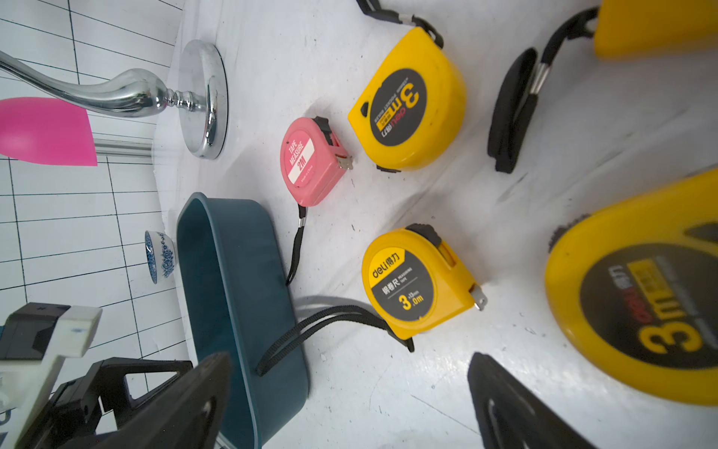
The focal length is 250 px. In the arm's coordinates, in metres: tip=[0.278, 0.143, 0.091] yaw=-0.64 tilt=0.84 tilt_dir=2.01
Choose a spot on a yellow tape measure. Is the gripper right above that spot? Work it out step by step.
Yellow tape measure: pixel (420, 286)
Spot straight below the gripper: (422, 319)
Offset right in the image ≈ -0.002 m
Offset up in the image ≈ 0.017 m
Image right, in the arm's axes = (cos(yaw), sin(yaw)) = (cos(-0.64), sin(-0.64)) = (0.802, -0.597)
Image up, in the arm's axes = (-sin(yaw), cos(yaw)) = (0.597, 0.802)
Move = offset right * image right + offset up * image up = -0.002 * (0.802, -0.597) + 0.017 * (0.597, 0.802) = (0.009, 0.015) m
New position = tip + move = (0.278, 0.143) + (0.009, 0.015) = (0.287, 0.158) m
Length of the move = sqrt(0.009^2 + 0.015^2) = 0.017 m
Lined up (within 0.02 m)? 0.017 < 0.02, so yes
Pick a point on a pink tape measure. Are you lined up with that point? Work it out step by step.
Pink tape measure: pixel (315, 161)
Spot straight below the gripper: (422, 319)
Offset right in the image ≈ -0.090 m
Offset up in the image ≈ 0.084 m
Image right, in the arm's axes = (cos(yaw), sin(yaw)) = (cos(-0.64), sin(-0.64)) = (0.802, -0.597)
Image up, in the arm's axes = (-sin(yaw), cos(yaw)) = (0.597, 0.802)
Move = offset right * image right + offset up * image up = -0.090 * (0.802, -0.597) + 0.084 * (0.597, 0.802) = (-0.022, 0.121) m
New position = tip + move = (0.278, 0.143) + (-0.022, 0.121) = (0.256, 0.264) m
Length of the move = sqrt((-0.022)^2 + 0.121^2) = 0.123 m
Lined up (within 0.02 m)? 0.123 >= 0.02, so no
